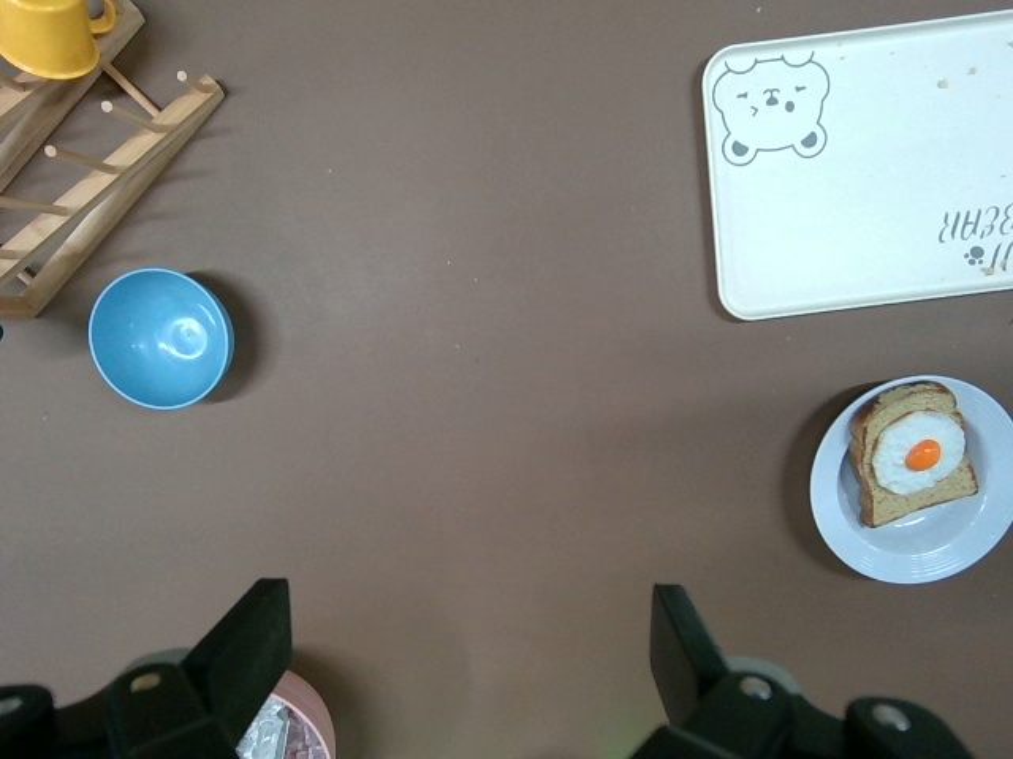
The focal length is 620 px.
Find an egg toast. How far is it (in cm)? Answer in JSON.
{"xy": [909, 441], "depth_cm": 59.6}
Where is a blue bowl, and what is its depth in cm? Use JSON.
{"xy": [160, 331], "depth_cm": 61.5}
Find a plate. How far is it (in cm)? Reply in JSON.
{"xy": [934, 544], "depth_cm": 64.2}
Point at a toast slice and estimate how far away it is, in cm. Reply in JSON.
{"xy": [884, 506], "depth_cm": 62.6}
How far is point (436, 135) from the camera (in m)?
0.607
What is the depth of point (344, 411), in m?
0.644
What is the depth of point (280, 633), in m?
0.147
